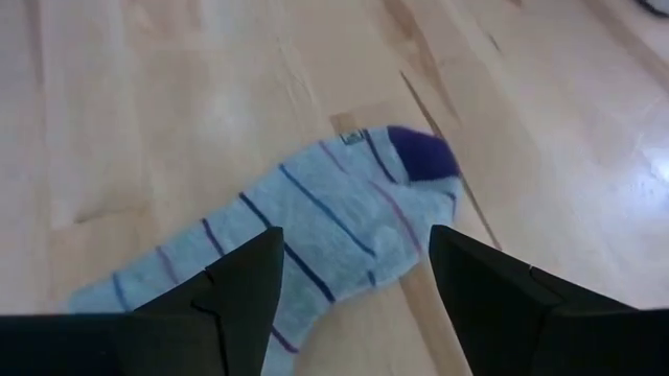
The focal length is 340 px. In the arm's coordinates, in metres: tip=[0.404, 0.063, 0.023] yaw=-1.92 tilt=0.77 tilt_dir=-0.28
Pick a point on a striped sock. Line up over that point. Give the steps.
Striped sock: at (315, 235)
Spot straight below the gripper: (363, 262)
Gap right in the picture ≈ -0.020 m
Gap up in the picture ≈ 0.011 m
Picture right, in the arm's axes = (cos(yaw), sin(yaw)) = (cos(-1.92), sin(-1.92)) = (-0.342, -0.940)
Picture up, in the arm's axes = (-sin(yaw), cos(yaw)) = (0.940, -0.342)
Move = gap right × picture right + gap up × picture up = -0.020 × (-0.342, -0.940) + 0.011 × (0.940, -0.342) = (0.017, 0.015) m
New position = tip + move = (0.404, 0.063) + (0.017, 0.015) = (0.421, 0.078) m
Distance to move = √(0.017² + 0.015²) = 0.023 m
Lined up before the move (within 0.02 m)? 0.023 ≥ 0.02, so no
